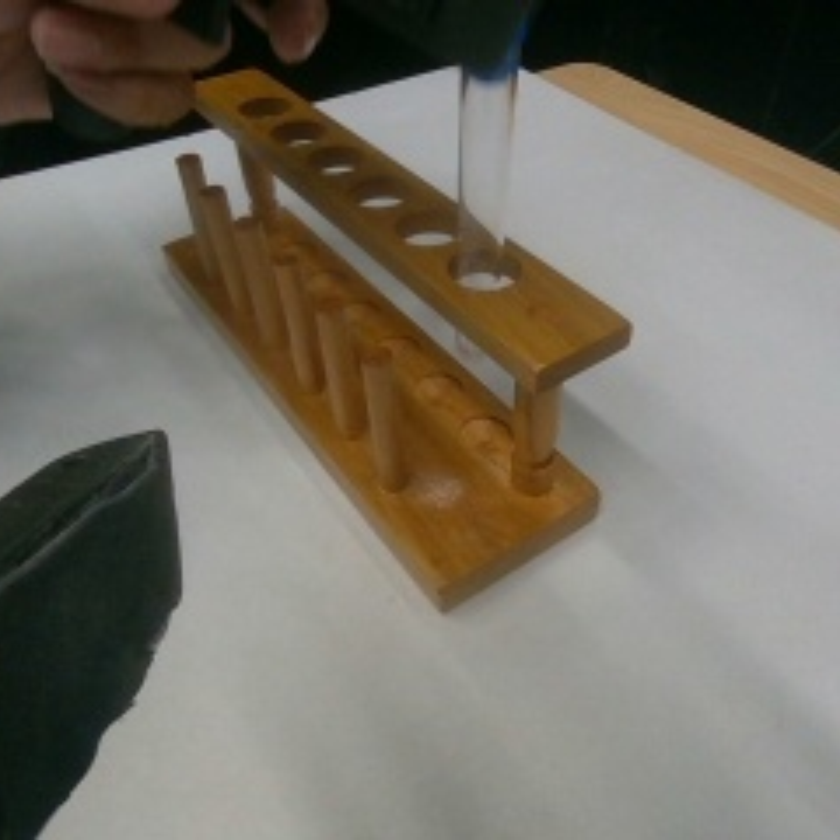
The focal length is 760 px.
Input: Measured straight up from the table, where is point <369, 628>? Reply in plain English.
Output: Its height is 0.0in.
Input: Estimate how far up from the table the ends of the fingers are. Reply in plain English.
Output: I'd estimate 5.1in.
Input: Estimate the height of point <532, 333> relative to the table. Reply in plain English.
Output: Its height is 3.3in.
